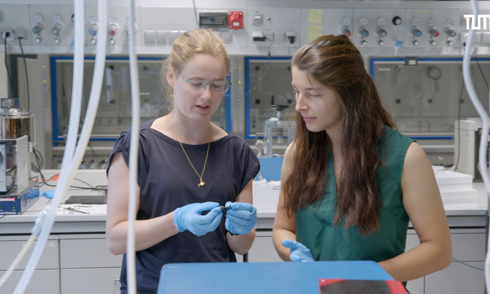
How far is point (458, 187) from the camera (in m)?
2.434
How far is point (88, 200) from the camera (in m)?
2.420
